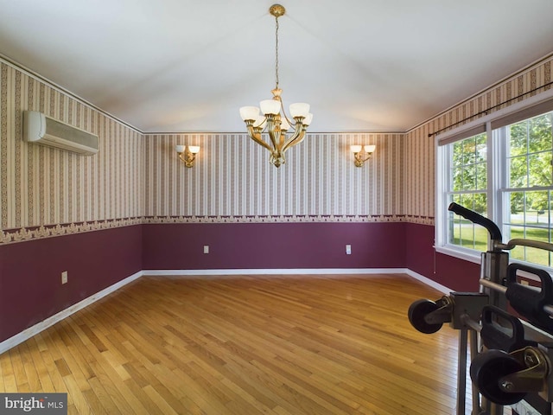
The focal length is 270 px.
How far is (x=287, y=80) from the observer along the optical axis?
3.33m

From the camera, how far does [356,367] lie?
196 cm

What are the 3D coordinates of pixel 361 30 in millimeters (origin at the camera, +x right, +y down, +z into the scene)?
(743, -1542, 2338)

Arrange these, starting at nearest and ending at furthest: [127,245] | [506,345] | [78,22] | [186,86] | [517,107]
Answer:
[506,345], [78,22], [517,107], [186,86], [127,245]

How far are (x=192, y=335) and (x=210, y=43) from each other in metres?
2.75

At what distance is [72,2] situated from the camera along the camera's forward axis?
6.18 feet

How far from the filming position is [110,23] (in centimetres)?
212

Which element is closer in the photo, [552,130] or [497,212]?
[552,130]

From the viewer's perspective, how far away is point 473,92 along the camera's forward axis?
117 inches

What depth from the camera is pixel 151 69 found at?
2.81 meters

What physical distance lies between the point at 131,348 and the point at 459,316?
2371 mm

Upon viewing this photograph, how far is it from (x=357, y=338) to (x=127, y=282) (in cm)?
347

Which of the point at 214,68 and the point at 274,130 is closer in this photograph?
the point at 274,130

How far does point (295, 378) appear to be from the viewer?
6.06ft

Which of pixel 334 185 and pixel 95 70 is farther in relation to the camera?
pixel 334 185

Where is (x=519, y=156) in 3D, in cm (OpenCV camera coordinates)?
(234, -50, 258)

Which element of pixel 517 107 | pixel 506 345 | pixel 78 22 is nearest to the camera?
pixel 506 345

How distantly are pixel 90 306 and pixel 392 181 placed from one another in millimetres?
4755

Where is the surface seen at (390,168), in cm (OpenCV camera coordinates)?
(198, -68, 463)

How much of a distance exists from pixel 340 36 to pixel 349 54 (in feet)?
0.98

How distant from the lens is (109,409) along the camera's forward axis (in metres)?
1.58

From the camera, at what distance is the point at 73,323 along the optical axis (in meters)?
2.72

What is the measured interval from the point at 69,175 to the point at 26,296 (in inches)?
51.6
